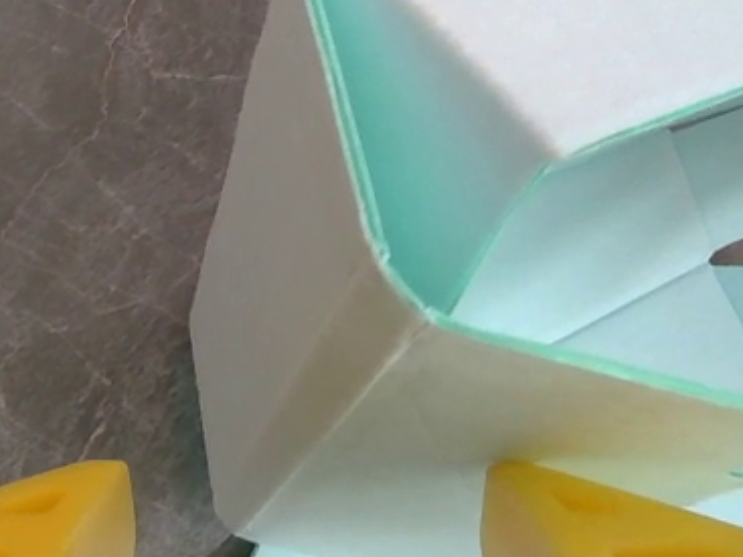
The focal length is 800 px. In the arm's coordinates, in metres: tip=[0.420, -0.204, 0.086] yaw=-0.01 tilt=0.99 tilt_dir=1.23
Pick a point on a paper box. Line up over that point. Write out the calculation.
Paper box: at (470, 120)
Spot straight below the gripper: (292, 501)
Error right in the image ≈ -0.003 m
Error up in the image ≈ 0.027 m
Image right, in the arm's axes = (cos(yaw), sin(yaw)) = (cos(-0.01), sin(-0.01)) = (1.000, -0.010)
Image up, in the arm's axes = (-sin(yaw), cos(yaw)) = (0.010, 1.000)
Move = error right · image right + error up · image up = -0.003 · (1.000, -0.010) + 0.027 · (0.010, 1.000) = (-0.003, 0.027) m
Goal = tip + move = (0.420, -0.204) + (-0.003, 0.027) = (0.417, -0.177) m
Length of the move = √((-0.003)² + 0.027²) = 0.027 m
Lined up before moving (within 0.02 m)? 0.027 ≥ 0.02, so no
